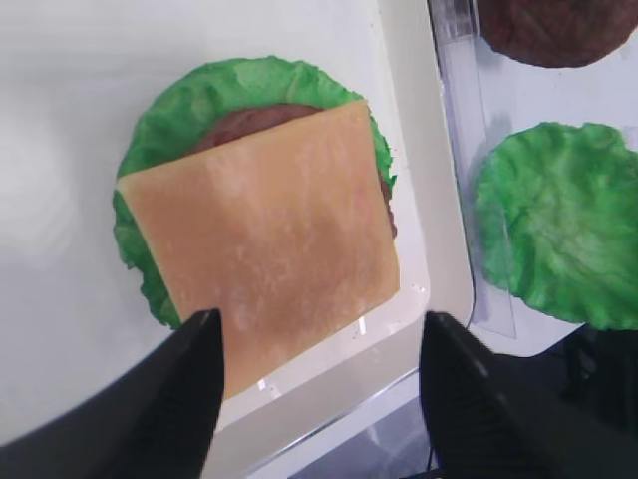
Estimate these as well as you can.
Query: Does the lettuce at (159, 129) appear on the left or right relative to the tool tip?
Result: Left.
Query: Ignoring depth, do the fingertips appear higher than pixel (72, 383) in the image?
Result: Yes.
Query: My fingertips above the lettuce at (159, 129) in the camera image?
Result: No.
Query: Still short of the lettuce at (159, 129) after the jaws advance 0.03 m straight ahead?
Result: Yes.
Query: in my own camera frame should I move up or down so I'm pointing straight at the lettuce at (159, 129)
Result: Up.
